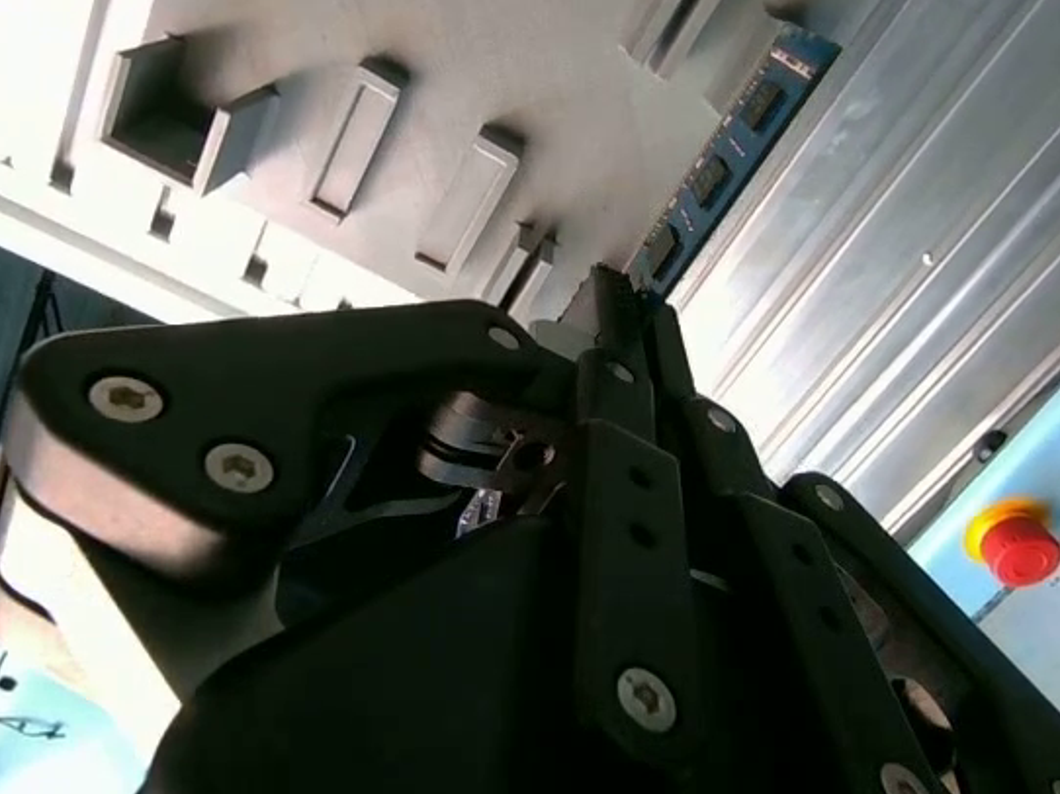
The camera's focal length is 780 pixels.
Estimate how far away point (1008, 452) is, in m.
0.320
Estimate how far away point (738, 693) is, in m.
0.082
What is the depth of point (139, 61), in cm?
24.6
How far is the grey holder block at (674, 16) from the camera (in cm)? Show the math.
Actual size ≈ 1.7 cm
Endpoints: (653, 2), (699, 32)
Apparent size = √((699 - 653)² + (32 - 2)²) = 55 px
Distance = focal length × actual size / apparent size = 780 × 1.7 / 55 = 24.1 cm
